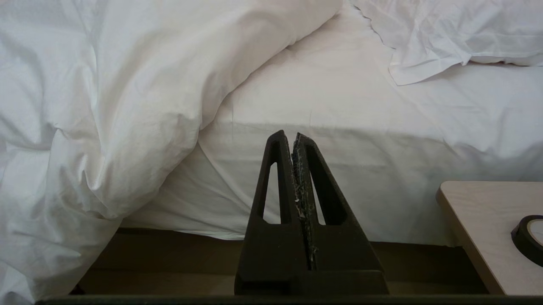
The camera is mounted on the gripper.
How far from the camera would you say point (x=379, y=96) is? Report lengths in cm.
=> I'd say 40.3 centimetres.
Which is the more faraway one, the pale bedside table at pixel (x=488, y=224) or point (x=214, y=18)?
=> Point (x=214, y=18) is deeper.
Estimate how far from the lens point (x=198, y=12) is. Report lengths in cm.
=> It's about 38.9 centimetres away.
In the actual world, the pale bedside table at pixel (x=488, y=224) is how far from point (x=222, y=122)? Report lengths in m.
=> About 0.358 metres.
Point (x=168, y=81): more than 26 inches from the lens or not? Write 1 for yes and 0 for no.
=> 0
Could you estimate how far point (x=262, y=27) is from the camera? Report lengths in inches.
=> Somewhere near 16.2 inches.
